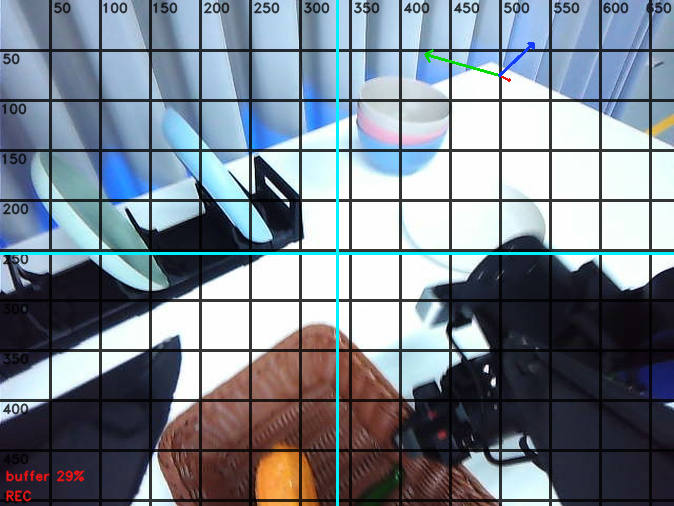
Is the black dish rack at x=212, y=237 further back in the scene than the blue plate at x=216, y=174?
Yes

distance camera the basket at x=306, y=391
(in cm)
51.0

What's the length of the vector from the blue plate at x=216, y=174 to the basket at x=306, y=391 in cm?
25.4

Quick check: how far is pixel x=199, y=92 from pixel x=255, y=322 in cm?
37.7

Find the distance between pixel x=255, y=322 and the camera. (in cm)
59.1

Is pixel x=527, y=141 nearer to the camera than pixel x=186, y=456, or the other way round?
pixel x=186, y=456

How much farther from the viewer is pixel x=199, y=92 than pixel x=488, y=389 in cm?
63.6

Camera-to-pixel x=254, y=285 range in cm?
63.2

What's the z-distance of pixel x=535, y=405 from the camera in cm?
9.2

